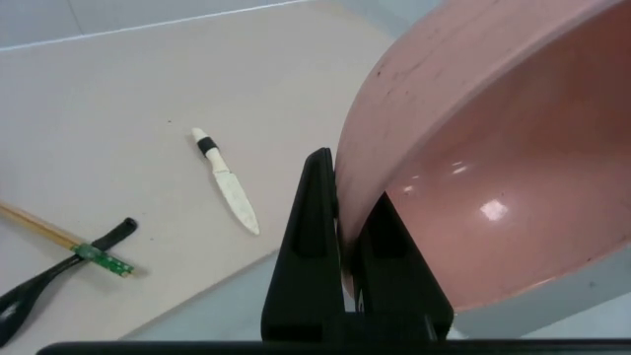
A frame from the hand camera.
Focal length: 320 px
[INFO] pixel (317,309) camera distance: 2.6 inches
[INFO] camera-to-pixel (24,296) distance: 11.6 inches
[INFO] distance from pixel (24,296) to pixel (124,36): 19.4 inches
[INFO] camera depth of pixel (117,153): 16.9 inches
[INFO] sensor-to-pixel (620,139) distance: 4.9 inches
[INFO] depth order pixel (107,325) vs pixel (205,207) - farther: Pixel (205,207)
